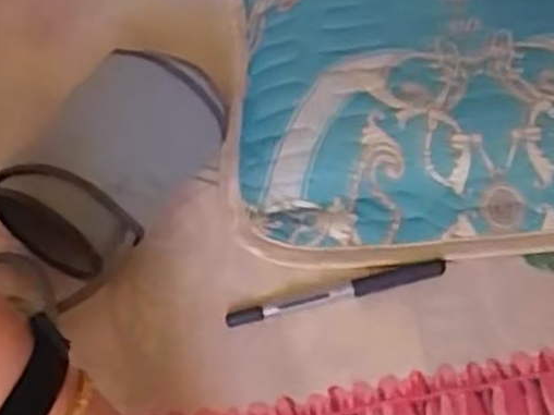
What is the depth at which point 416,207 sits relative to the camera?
547 mm

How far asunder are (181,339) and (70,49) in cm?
26.1

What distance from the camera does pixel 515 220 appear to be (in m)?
0.536

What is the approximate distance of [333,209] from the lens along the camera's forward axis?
0.553 metres

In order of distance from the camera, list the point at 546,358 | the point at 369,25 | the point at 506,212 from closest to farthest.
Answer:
the point at 546,358, the point at 506,212, the point at 369,25

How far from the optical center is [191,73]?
0.552 metres

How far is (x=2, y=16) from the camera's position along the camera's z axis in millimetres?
670

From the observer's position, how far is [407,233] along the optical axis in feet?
1.780

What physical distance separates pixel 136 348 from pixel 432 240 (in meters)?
0.192

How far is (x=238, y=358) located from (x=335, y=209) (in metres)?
0.118

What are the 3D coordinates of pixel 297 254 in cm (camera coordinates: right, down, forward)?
(1.3, 2.9, 53.8)

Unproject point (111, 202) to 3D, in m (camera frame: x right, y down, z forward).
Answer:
(-0.096, -0.003, 0.504)

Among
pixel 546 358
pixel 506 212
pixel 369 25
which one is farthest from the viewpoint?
pixel 369 25

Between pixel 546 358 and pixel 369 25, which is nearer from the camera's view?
pixel 546 358

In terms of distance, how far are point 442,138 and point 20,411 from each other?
0.314m

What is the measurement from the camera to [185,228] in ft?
1.860

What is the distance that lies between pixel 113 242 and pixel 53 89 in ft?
0.515

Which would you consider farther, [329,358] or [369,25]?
[369,25]

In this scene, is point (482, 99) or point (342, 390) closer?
point (342, 390)

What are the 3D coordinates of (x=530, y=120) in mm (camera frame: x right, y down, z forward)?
(161, -55, 552)

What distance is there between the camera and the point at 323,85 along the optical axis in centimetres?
58.2

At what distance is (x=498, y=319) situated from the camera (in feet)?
1.651

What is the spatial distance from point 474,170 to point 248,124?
157 millimetres
